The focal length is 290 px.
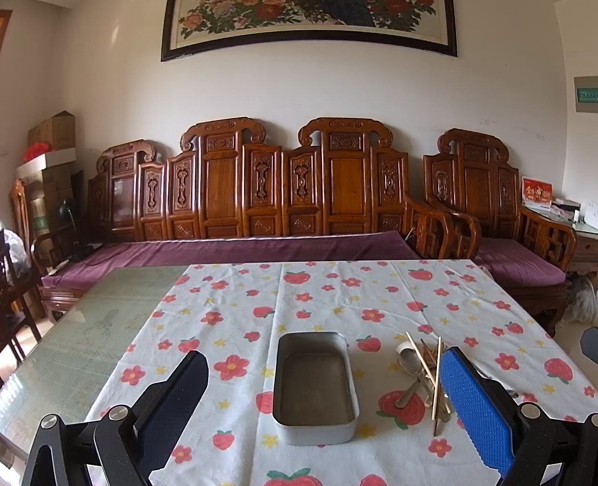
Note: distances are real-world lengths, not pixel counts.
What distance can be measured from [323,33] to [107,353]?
1764 mm

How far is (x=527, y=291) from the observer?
0.965 metres

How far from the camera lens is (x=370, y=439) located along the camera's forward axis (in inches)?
13.32

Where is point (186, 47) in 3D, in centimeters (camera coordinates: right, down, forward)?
(-71.5, -122.3, 137.9)

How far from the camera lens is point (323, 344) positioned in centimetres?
52.0

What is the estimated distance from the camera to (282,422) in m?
0.378

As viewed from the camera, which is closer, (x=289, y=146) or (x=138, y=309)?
(x=138, y=309)

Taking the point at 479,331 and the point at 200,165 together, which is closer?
the point at 479,331

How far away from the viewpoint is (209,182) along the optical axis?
1.585m

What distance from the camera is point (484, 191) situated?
4.834ft

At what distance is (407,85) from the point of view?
4.649 feet

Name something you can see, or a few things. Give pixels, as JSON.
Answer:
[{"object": "glass-topped table", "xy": [91, 318]}]

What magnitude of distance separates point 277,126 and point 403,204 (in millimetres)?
836

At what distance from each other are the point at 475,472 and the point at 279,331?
477 mm

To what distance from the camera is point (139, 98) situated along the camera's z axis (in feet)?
4.922

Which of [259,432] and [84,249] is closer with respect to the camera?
[259,432]

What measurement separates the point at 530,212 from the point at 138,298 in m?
2.003

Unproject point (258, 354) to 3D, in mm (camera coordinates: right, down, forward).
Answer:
(-84, 220, 537)
